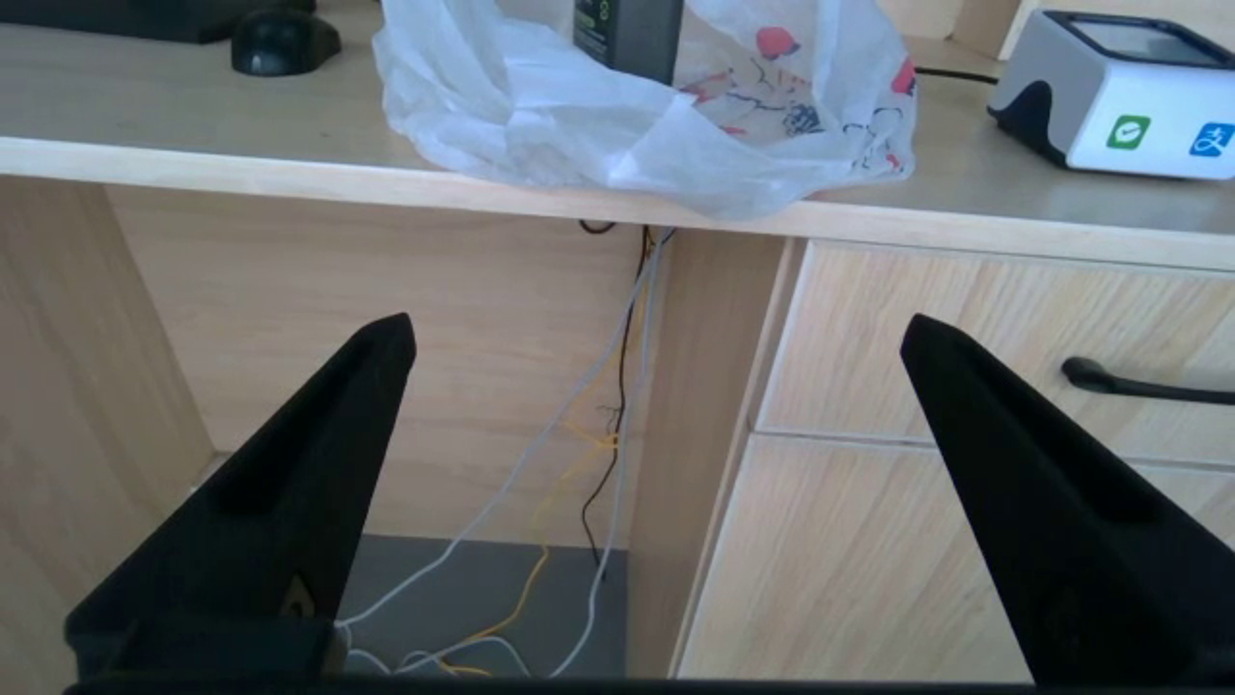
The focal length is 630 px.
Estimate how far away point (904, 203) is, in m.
0.302
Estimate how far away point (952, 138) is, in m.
0.379
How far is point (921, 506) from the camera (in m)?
0.447
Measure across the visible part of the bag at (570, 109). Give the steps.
True size ≈ 28.7 cm
Edges: (384, 109), (915, 109)
Apparent size = 915 - 384 = 531 px
